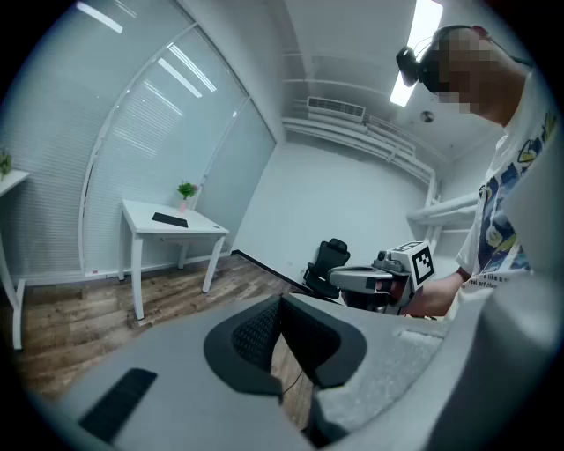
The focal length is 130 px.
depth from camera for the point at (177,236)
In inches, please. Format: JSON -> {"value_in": 31}
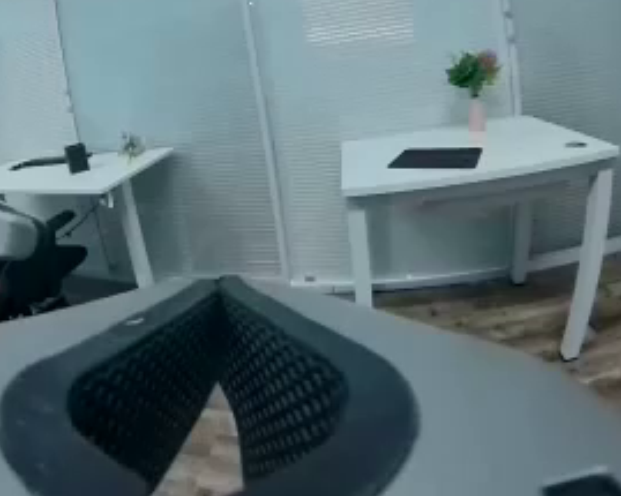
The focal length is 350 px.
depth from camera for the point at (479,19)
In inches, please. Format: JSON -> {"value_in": 49}
